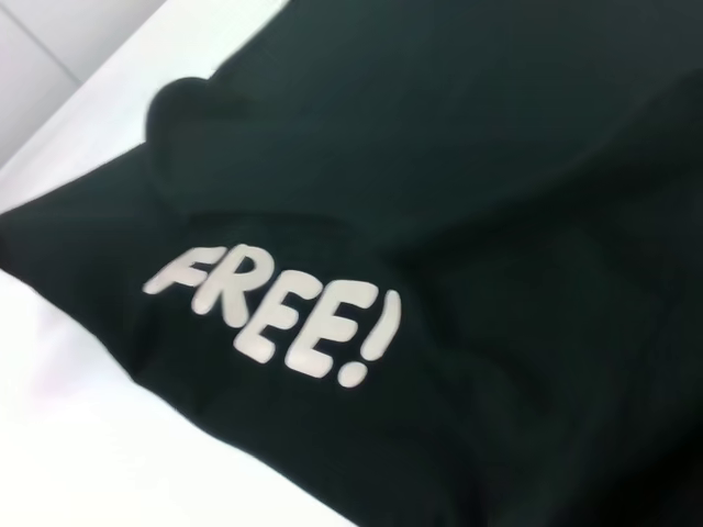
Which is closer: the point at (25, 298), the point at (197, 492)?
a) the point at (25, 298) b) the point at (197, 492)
b
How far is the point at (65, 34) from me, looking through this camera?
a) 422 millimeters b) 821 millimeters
b
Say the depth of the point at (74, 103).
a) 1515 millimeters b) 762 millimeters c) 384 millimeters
b
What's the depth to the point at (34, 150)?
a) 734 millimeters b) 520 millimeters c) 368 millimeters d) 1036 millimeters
a
